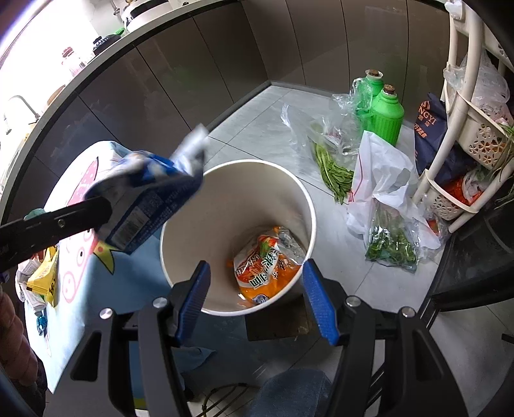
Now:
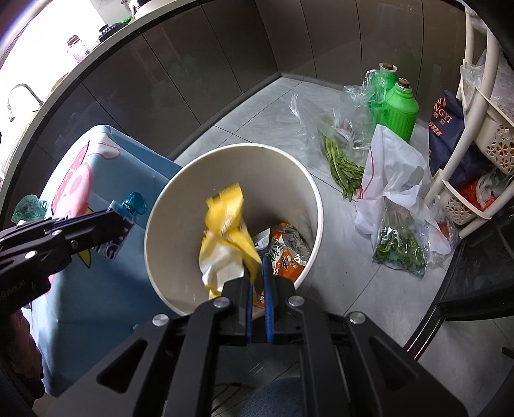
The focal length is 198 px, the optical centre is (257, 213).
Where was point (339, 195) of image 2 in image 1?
[331, 199]
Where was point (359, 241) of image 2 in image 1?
[352, 241]
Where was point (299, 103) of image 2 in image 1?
[290, 113]
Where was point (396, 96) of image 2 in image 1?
[381, 102]
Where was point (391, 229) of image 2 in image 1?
[381, 229]
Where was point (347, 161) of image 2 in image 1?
[337, 166]
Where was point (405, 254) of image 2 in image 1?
[396, 251]
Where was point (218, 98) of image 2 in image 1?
[211, 109]
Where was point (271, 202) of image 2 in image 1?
[269, 209]
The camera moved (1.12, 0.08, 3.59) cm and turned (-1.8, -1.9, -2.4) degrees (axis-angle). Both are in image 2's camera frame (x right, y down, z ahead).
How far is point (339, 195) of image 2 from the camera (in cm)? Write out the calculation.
In image 1: (331, 199)
Lens distortion: small
With the camera's turn undone = (331, 199) rotated by (1.8, 1.9, 2.4) degrees = (339, 196)
Parallax in y = 196 - 195 = 1 px, too small to triangulate
Estimated depth ≈ 67.4 cm
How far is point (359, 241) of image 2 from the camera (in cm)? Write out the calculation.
In image 1: (352, 241)
Lens distortion: too large to triangulate
Estimated depth ≈ 58.3 cm
